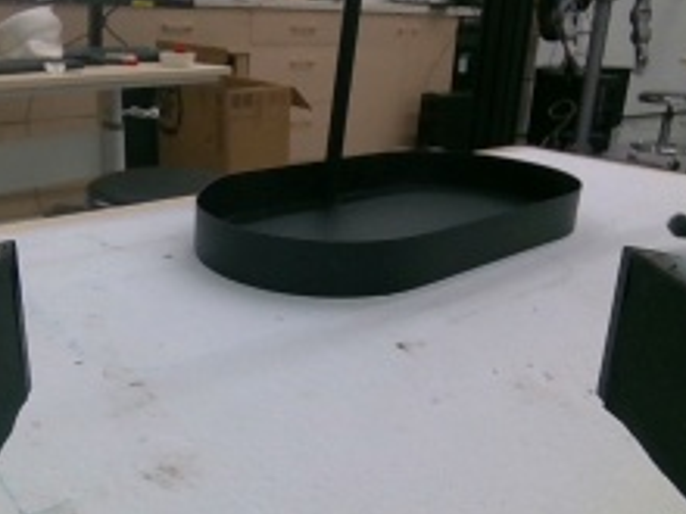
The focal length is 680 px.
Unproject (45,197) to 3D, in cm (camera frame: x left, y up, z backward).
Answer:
(92.3, 18.3, -199.3)

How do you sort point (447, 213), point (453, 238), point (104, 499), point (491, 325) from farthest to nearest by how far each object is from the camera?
point (447, 213) > point (453, 238) > point (491, 325) > point (104, 499)

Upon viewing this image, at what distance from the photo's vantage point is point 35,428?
0.740ft

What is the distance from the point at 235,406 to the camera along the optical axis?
0.836 ft

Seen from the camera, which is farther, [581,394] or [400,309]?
[400,309]

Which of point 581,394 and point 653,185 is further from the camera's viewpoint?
point 653,185

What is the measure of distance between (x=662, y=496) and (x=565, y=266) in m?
0.218

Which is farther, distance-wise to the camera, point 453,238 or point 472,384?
point 453,238

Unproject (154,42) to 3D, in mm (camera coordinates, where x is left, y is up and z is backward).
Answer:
(666, 761, -2309)

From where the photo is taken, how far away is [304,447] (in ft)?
0.773

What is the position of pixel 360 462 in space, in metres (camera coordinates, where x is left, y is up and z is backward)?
(-0.005, -0.069, -0.230)

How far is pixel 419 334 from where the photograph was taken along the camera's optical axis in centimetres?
32.7

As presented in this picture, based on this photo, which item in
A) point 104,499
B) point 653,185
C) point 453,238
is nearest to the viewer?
point 104,499

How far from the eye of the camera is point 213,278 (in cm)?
37.3

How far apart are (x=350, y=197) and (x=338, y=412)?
32.0 cm

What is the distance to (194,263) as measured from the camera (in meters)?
0.391

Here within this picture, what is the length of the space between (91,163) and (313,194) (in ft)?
5.704

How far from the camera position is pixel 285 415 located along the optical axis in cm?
25.3

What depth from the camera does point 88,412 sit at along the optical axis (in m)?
0.239

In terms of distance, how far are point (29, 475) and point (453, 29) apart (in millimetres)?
3380

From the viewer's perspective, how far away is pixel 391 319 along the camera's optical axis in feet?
1.121

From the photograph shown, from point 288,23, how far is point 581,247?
2.445 metres

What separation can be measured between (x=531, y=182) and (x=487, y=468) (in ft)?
1.191
